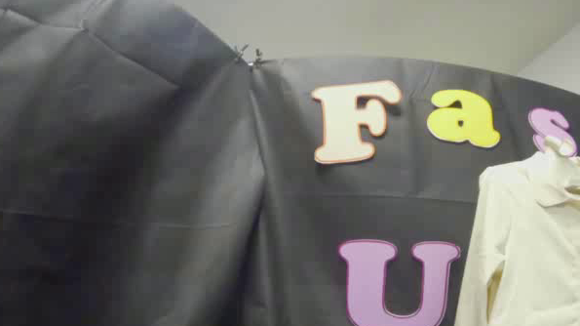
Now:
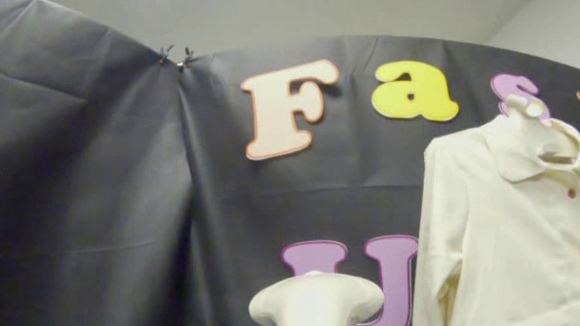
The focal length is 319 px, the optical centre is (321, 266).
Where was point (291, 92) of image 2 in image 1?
[358, 106]
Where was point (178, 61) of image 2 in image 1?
[250, 61]
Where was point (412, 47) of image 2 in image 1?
[464, 76]
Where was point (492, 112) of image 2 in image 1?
[529, 144]
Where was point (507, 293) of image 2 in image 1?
[534, 289]
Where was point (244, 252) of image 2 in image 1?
[304, 244]
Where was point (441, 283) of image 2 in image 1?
[489, 276]
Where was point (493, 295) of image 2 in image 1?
[525, 289]
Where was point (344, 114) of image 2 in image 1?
[403, 132]
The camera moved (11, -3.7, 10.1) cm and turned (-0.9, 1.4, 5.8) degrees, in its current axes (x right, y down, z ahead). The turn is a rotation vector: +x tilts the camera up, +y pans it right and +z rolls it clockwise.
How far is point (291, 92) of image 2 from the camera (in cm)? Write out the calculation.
Match in image 1: (358, 106)
Lens distortion: too large to triangulate
Depth by eye ≈ 74.0 cm
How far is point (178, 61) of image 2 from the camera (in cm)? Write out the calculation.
Match in image 1: (250, 61)
Lens distortion: too large to triangulate
Depth by eye ≈ 73.5 cm
